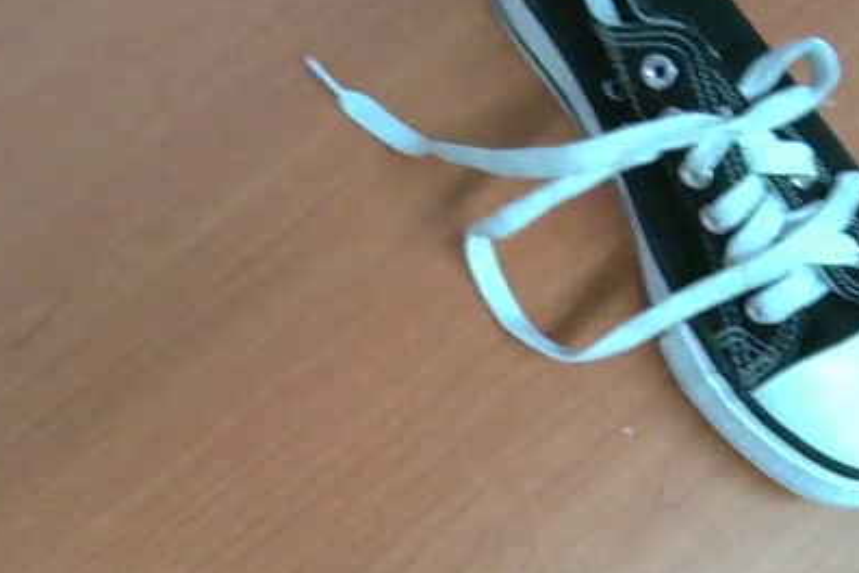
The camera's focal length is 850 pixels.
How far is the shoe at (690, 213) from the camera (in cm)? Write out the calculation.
Physical size ≈ 12.6 cm
Edge pixels: (528, 344), (816, 114)
Size in the image = √((816 - 528)² + (344 - 114)²) = 369 px
Distance from the camera = focal length × physical size / size in the image = 850 × 12.6 / 369 = 29.0 cm
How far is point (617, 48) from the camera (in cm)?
26.8
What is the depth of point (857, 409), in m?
0.270
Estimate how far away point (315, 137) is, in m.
0.329
